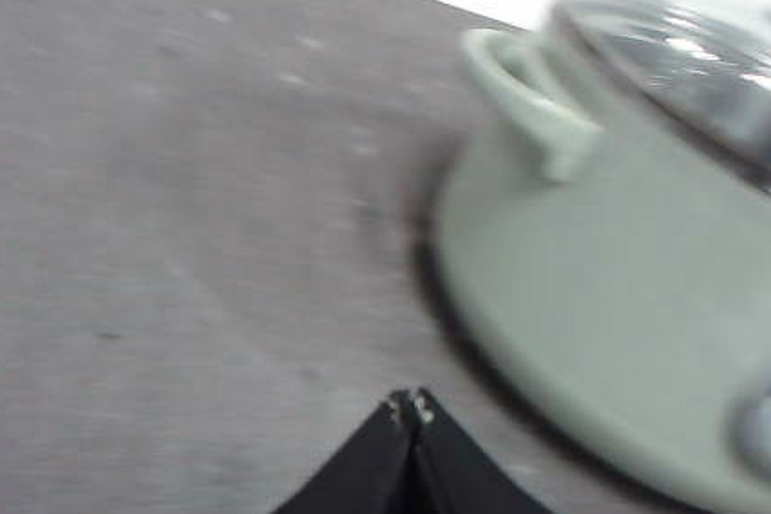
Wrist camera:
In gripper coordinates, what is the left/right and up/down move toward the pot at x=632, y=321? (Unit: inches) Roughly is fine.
right: 3in, then down: 2in
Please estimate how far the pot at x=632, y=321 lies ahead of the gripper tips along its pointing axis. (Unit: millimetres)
about 143mm
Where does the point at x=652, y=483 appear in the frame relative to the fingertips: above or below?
below
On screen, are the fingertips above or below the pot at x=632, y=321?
below
